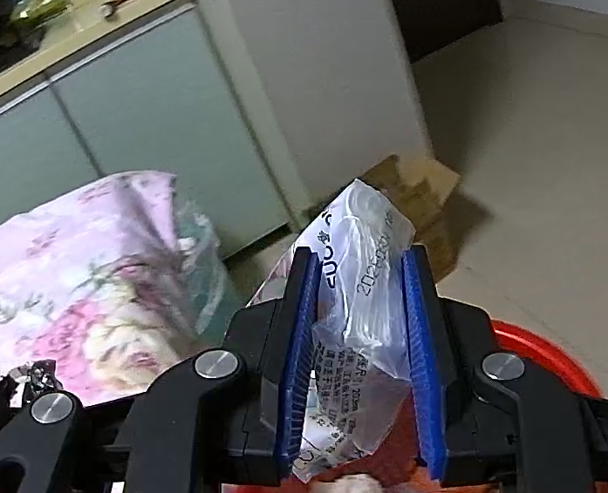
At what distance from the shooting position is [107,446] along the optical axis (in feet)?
0.25

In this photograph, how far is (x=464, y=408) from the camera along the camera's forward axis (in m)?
0.08

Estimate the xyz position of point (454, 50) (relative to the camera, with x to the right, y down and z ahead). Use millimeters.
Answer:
(631, -810, 2080)

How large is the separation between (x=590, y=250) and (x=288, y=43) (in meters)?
0.82

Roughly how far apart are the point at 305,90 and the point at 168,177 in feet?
1.59

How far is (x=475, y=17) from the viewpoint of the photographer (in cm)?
215.1

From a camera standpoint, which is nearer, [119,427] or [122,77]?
[119,427]

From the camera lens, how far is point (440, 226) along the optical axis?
1162 millimetres

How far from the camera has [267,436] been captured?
0.241 feet

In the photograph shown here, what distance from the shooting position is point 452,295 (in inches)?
46.76

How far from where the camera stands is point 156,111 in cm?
121.1

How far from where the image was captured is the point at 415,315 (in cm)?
9.8

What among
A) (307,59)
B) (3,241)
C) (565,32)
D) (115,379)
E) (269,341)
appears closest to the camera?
(269,341)

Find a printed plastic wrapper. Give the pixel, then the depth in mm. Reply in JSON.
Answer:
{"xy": [361, 330], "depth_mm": 112}

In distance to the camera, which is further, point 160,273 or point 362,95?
point 362,95

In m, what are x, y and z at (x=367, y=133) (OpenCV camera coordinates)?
(0.140, -0.248, 1.160)

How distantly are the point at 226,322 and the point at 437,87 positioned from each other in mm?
1220

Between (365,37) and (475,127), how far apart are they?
735 mm
